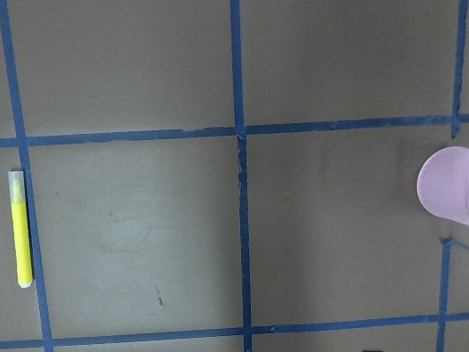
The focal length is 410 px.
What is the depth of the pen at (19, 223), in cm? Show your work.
Real size ≈ 13.2 cm
Endpoints: (15, 171), (25, 287)
Size in pixels = sqrt((25 - 15)^2 + (287 - 171)^2) = 116 px
Depth = focal length * real size / size in pixels = 410 * 13.2 / 116 = 46.7 cm
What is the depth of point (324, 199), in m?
0.472
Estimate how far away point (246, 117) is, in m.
0.452
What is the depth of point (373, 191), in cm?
47.2
